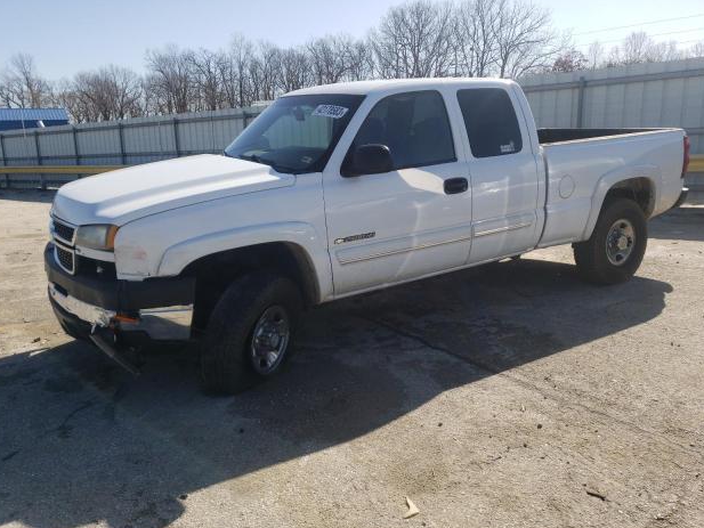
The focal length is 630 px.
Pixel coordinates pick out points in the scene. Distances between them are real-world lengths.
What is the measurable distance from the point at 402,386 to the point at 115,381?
2064 mm

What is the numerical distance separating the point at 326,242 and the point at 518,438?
1.77 meters

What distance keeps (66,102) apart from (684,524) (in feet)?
252

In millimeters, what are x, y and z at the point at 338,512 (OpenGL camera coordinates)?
(-65, -1174, -2956)

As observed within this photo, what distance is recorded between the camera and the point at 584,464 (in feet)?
10.7

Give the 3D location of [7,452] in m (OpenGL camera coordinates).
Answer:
(-1.97, -1.07, -3.57)

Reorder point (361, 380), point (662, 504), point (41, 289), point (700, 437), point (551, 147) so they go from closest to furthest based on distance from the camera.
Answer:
point (662, 504) → point (700, 437) → point (361, 380) → point (551, 147) → point (41, 289)

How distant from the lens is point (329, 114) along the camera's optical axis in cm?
473

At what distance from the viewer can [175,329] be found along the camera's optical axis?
3.83 metres

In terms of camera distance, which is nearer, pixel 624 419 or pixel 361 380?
pixel 624 419

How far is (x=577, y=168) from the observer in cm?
583

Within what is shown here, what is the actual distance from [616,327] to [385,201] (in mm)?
2346

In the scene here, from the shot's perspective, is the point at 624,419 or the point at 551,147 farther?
the point at 551,147

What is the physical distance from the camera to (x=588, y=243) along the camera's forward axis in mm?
6338

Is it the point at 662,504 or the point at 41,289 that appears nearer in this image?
the point at 662,504

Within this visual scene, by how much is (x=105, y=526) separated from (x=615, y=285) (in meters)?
5.46

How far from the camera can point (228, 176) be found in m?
4.21

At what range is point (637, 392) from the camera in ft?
13.3

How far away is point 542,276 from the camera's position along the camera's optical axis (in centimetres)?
706

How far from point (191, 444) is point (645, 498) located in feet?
7.90

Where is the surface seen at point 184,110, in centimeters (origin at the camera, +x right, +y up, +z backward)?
(-1670, 1534, -6228)

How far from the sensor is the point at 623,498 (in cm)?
298

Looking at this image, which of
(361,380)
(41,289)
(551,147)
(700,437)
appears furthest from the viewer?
(41,289)
